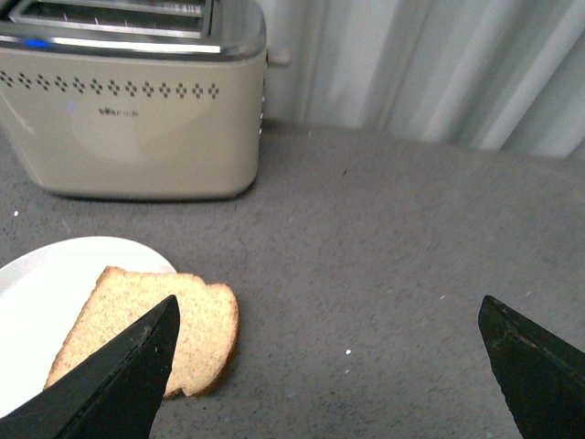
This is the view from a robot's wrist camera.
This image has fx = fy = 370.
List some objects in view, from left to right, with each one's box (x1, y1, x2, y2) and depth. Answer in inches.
white plate: [0, 237, 176, 418]; 13.0 in
beige toaster: [0, 0, 266, 199]; 12.1 in
bread slice: [45, 266, 239, 398]; 11.4 in

